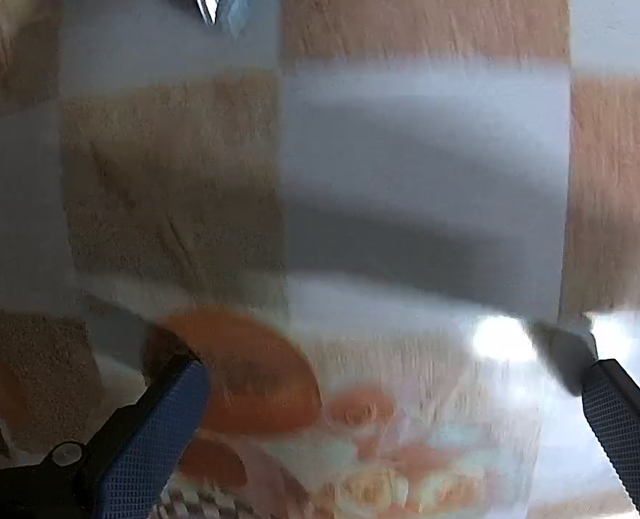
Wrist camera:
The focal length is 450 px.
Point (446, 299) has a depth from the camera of 11.5 cm.
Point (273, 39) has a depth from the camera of 10.5 cm.
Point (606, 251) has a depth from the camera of 10.3 cm.
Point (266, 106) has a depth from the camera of 11.0 cm.
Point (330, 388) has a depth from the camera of 12.8 cm.
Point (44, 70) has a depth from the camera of 11.6 cm.
